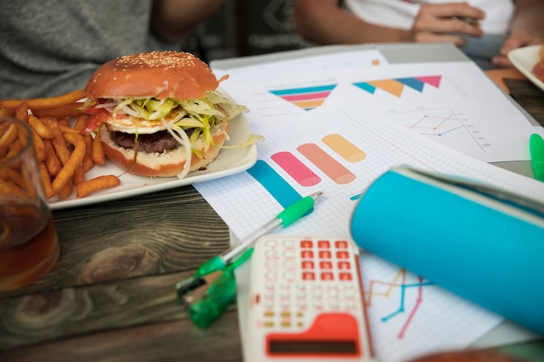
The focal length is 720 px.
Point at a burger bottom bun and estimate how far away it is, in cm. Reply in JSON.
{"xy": [163, 158], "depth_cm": 56.4}
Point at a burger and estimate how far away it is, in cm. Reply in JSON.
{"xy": [159, 112], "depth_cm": 56.5}
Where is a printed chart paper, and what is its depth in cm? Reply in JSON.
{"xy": [394, 101], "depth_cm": 67.9}
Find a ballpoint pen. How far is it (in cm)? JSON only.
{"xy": [223, 266], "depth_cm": 48.1}
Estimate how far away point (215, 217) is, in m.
0.538
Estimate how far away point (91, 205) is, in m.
0.550
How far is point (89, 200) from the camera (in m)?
0.532
